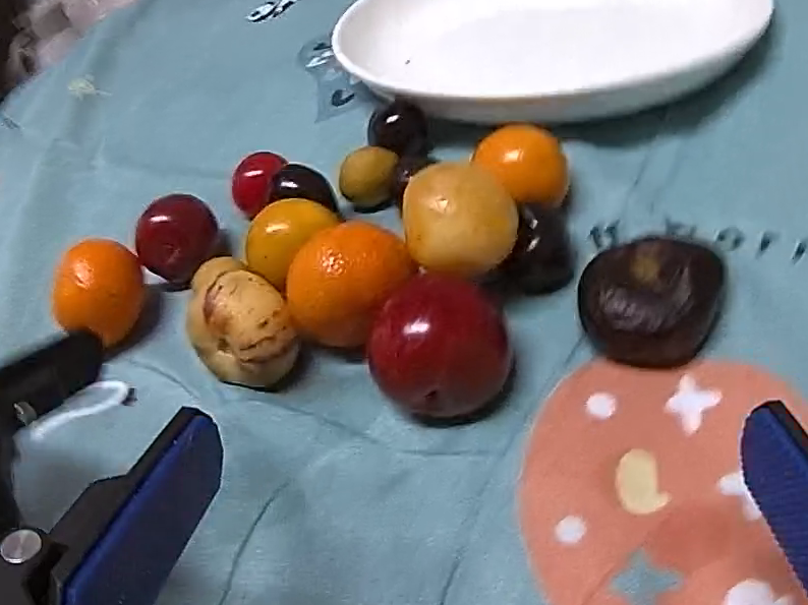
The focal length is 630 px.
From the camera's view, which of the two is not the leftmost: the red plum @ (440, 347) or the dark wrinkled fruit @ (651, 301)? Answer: The dark wrinkled fruit.
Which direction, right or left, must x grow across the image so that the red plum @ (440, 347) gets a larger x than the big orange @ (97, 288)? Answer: Right.
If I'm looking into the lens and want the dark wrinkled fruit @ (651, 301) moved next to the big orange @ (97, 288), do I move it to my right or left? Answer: Right.
